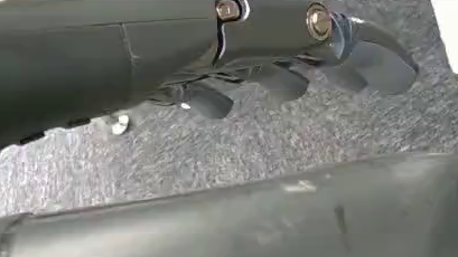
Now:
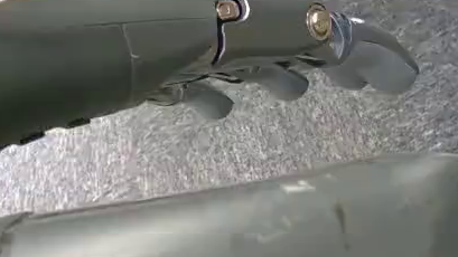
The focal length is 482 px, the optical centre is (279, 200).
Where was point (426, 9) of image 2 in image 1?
[390, 32]
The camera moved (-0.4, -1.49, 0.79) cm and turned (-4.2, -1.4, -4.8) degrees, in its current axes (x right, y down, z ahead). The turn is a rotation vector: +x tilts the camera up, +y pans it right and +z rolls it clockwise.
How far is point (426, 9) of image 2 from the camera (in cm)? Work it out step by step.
In image 1: (390, 32)
Lens distortion: small
Without the rotation = (390, 32) rotated by (4.2, 1.4, 4.8) degrees = (422, 1)
Disparity in y = 1 - 9 = -8 px, too small to triangulate
Depth by eye ≈ 80.9 cm
